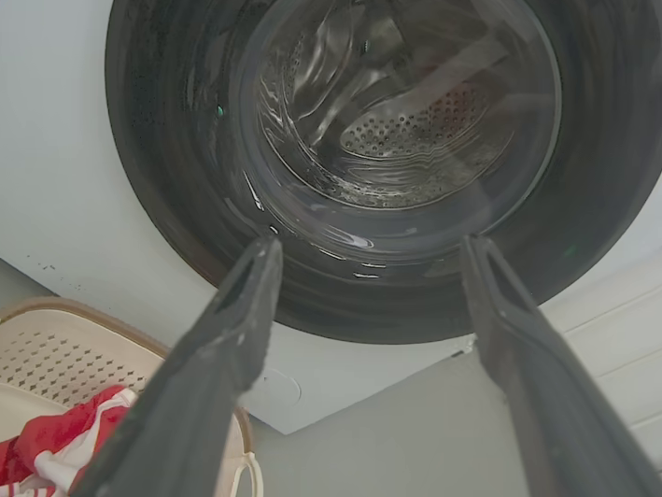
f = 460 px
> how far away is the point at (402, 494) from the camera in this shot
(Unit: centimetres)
94 cm
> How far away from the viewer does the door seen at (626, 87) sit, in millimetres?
356 mm
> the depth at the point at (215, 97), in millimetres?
429 mm
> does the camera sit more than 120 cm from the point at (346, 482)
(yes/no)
no
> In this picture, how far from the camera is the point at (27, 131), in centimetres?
46 cm
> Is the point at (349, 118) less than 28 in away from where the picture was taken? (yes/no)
yes
